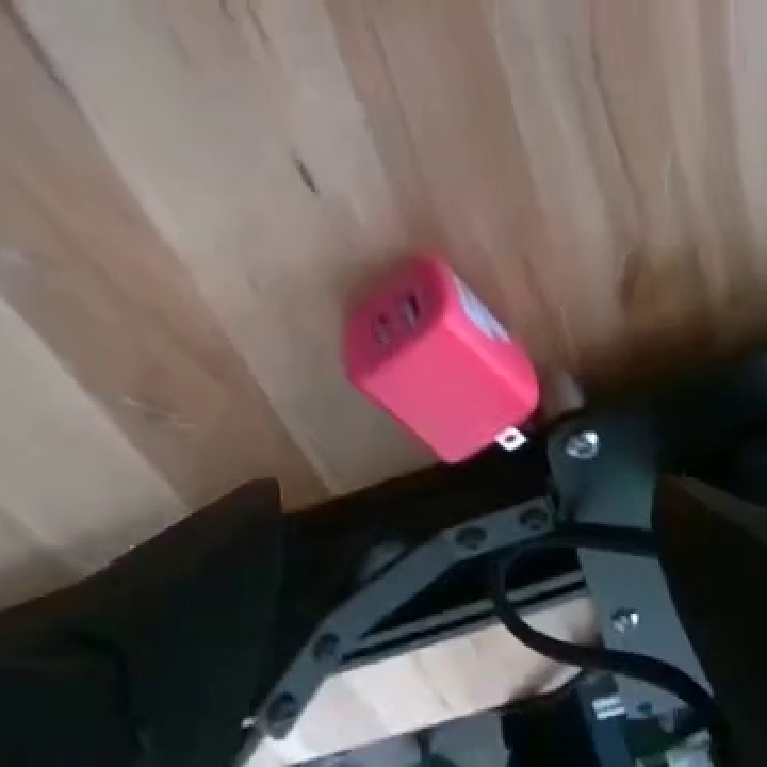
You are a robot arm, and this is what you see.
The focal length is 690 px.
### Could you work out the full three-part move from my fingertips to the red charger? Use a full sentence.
From the current fingertip position, the red charger is reached by moving 0.6 cm to the left, 0.3 cm up and 5.9 cm forward.

